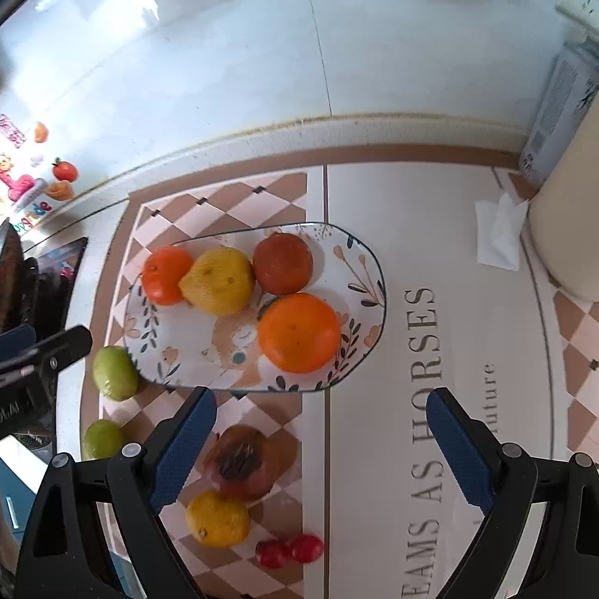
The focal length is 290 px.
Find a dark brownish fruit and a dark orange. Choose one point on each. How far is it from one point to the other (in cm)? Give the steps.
Dark brownish fruit: pixel (282, 259), depth ~ 23.2 cm
Dark orange: pixel (297, 330), depth ~ 20.9 cm
Difference across the image ~ 5.9 cm
Depth difference = 23.2 - 20.9 = 2.3 cm
Straight-line distance = sqrt(difference across the image**2 + depth difference**2) = sqrt(5.9**2 + 2.3**2) = 6.3 cm
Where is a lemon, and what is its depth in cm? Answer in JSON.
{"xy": [218, 284], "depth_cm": 22.8}
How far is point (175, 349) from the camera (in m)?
0.28
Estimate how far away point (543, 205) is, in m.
0.23
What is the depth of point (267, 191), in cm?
33.3
